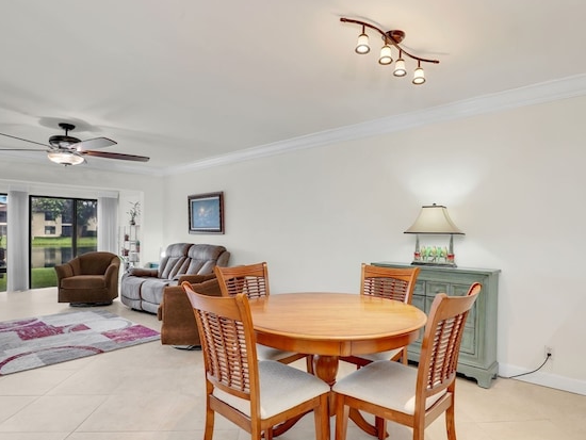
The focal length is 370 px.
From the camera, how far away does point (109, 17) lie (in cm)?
208

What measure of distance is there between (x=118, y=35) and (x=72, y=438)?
2.42 meters

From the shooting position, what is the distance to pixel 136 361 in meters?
3.38

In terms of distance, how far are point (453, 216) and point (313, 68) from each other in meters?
1.87

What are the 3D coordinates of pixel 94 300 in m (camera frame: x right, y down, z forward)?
(-3.14, 1.28, 5.80)

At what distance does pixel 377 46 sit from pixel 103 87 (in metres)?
2.25

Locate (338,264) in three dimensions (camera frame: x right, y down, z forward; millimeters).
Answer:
(530, 525, 4277)

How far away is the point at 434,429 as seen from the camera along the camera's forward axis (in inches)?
88.2

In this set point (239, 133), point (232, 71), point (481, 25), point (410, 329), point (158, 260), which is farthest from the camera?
point (158, 260)

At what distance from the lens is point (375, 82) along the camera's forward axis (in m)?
2.96

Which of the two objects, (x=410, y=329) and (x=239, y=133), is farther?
(x=239, y=133)

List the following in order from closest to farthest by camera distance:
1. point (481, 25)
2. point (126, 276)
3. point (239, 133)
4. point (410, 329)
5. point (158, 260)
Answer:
point (410, 329) → point (481, 25) → point (239, 133) → point (126, 276) → point (158, 260)

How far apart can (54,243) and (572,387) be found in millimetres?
8781

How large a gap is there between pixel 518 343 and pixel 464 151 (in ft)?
5.65

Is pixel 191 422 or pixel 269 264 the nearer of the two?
pixel 191 422

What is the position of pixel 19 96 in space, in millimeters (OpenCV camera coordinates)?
(-2423, -1095, 3294)

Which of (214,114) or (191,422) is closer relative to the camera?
(191,422)

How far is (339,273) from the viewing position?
426 centimetres

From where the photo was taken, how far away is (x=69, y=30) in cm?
222

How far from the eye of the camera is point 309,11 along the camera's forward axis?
2006 millimetres

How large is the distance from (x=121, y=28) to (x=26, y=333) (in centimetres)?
377

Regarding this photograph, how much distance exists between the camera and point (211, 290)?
145 inches

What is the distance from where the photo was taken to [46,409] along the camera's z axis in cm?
247
